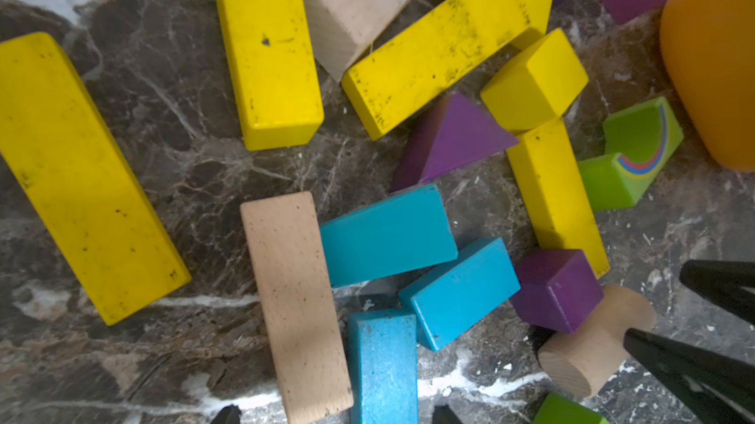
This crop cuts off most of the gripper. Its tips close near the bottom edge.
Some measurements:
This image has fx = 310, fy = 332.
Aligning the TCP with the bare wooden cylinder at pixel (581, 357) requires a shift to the right.
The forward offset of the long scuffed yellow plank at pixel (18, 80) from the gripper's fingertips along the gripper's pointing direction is 2 inches.
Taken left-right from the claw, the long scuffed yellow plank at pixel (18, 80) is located 4 inches left.
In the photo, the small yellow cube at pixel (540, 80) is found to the right of the gripper.
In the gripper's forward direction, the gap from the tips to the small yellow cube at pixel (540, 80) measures 4 inches.
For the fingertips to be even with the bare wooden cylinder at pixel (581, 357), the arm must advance 2 inches.
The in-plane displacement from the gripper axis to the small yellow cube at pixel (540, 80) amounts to 4 inches right and 3 inches up.
